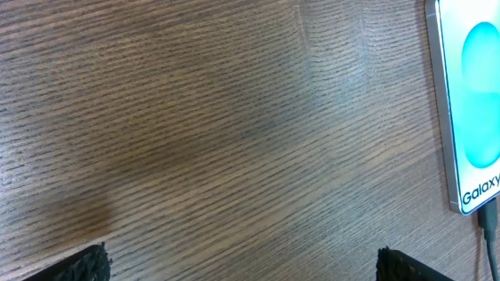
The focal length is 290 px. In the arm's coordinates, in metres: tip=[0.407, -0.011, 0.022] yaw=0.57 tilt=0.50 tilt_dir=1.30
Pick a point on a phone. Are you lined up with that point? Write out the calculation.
Phone: pixel (472, 27)
Going straight down, the gripper lands at: (215, 226)
Offset right in the image ≈ 0.156 m
Offset up in the image ≈ 0.104 m
Image right, in the arm's axes = (cos(yaw), sin(yaw)) = (cos(0.57), sin(0.57)) = (0.842, 0.540)
Image up, in the arm's axes = (-sin(yaw), cos(yaw)) = (-0.540, 0.842)
Move = offset right × image right + offset up × image up = 0.156 × (0.842, 0.540) + 0.104 × (-0.540, 0.842) = (0.075, 0.172) m
New position = tip + move = (0.407, -0.011) + (0.075, 0.172) = (0.482, 0.161) m
Length of the move = √(0.075² + 0.172²) = 0.188 m
Lined up (within 0.02 m)? 0.188 ≥ 0.02, so no
